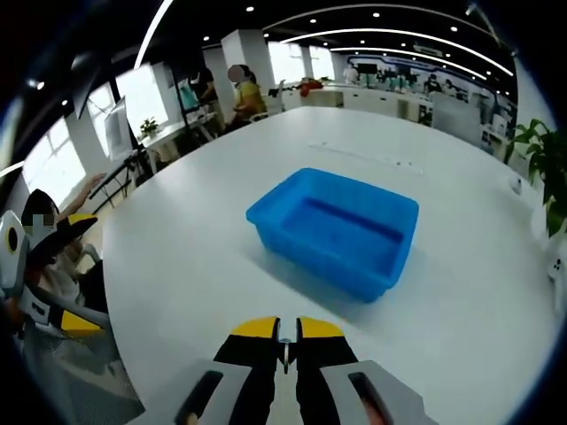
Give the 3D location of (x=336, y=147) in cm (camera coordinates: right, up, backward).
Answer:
(12.8, 20.1, -43.4)

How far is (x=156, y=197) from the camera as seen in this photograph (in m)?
0.41

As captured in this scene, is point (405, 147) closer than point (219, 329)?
No

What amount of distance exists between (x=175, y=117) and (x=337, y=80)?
5007mm

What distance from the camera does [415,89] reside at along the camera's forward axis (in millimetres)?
2852

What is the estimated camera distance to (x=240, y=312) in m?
0.18

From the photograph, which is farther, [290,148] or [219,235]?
[290,148]

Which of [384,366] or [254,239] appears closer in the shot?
[384,366]

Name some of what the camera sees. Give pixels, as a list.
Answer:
- thin metal tweezers [283,343]

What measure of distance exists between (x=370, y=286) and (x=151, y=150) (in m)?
2.10

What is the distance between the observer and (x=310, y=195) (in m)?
0.28

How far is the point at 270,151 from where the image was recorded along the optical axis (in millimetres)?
467

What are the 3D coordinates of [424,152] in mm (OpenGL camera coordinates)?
(386, 205, -385)

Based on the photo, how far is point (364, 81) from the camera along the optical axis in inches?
140.04

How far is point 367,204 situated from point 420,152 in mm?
350

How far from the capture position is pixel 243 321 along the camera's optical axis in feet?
0.56

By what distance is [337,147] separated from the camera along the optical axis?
433mm

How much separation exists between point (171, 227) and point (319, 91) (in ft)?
10.24
